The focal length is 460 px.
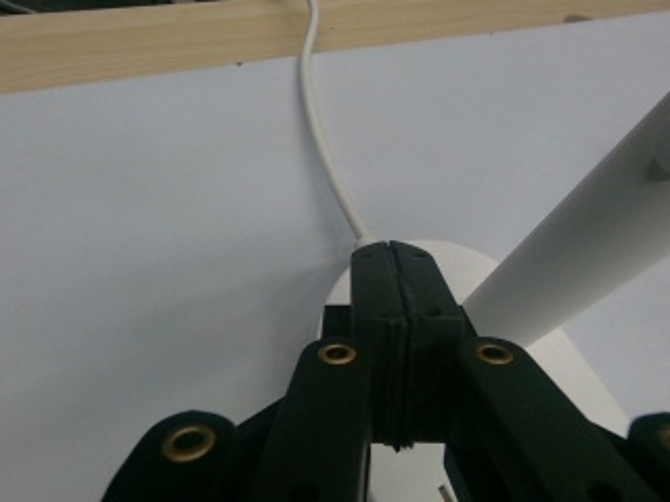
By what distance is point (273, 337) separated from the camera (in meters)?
0.19

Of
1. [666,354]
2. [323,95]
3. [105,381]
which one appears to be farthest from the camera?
[323,95]

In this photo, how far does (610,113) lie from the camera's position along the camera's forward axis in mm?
313

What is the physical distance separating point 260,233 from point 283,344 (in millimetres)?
54

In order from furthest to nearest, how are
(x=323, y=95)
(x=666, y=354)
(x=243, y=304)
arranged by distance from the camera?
1. (x=323, y=95)
2. (x=666, y=354)
3. (x=243, y=304)

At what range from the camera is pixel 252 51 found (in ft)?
0.94

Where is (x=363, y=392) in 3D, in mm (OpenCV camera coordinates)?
(4, 20, 63)

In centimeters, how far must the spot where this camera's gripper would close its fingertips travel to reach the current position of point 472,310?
2.3

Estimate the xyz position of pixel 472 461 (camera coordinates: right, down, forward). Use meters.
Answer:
(0.021, 0.032, 0.068)

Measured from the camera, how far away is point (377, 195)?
0.24 m

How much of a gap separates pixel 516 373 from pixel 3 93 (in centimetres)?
27.4

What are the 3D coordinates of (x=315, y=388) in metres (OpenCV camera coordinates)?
(-0.003, 0.019, 0.064)

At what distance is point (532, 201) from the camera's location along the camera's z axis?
255 mm

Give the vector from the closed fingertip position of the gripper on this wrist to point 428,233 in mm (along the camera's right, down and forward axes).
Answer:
(35, -17, 116)

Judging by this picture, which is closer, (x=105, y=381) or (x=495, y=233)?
(x=105, y=381)

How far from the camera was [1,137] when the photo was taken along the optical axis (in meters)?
0.21

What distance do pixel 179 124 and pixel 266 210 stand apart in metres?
0.07

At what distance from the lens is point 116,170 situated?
0.21 metres

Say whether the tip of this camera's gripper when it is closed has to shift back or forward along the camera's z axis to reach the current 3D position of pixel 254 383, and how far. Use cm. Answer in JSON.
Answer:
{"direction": "forward", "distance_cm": 6.2}

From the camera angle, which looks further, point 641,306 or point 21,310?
point 641,306

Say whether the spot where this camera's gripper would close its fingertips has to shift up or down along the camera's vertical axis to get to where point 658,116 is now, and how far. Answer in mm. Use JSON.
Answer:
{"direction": "up", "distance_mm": 30}

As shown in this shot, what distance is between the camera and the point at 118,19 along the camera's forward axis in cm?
28.2

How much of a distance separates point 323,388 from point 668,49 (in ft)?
1.52

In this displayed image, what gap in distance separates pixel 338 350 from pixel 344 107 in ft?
0.71

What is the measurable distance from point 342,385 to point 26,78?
0.868 ft

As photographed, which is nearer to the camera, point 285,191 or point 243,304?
point 243,304

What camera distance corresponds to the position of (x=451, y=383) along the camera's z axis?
74 millimetres
